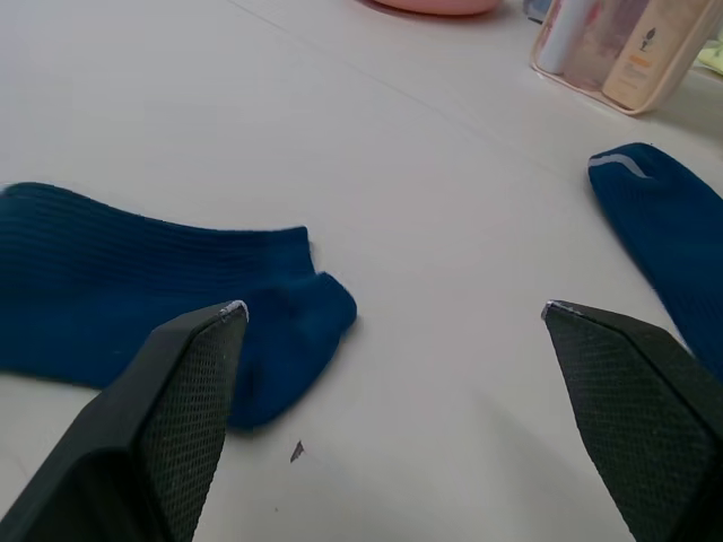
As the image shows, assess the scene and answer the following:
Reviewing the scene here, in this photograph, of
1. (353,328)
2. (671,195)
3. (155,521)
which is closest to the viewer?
(155,521)

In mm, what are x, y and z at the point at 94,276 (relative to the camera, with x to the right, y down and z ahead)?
(-97, 3, 159)

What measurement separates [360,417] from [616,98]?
34.7 centimetres

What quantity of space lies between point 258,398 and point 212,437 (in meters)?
0.07

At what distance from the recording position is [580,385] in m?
0.09

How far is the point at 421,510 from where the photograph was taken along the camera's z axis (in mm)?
127

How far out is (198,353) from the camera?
74 mm

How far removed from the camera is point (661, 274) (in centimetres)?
21.1

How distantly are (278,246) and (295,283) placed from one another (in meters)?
0.02

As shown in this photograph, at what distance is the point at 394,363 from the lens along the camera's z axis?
16.3cm

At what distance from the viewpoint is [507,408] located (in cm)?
15.2

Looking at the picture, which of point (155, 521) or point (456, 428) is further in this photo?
point (456, 428)

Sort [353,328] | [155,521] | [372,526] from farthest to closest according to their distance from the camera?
1. [353,328]
2. [372,526]
3. [155,521]

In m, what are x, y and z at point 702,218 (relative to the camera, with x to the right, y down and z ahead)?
(0.187, -0.028, 0.241)

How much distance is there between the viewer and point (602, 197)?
24.6cm

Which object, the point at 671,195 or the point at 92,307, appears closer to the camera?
the point at 92,307

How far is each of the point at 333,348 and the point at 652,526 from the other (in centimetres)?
11.1

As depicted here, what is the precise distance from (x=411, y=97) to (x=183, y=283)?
0.753ft

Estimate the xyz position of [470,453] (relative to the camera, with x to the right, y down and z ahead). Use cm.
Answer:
(3.4, 5.9, 14.0)

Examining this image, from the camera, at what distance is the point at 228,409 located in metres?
0.09

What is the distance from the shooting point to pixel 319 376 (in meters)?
0.15

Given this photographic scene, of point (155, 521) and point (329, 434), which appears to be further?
point (329, 434)

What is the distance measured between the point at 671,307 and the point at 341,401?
0.520ft
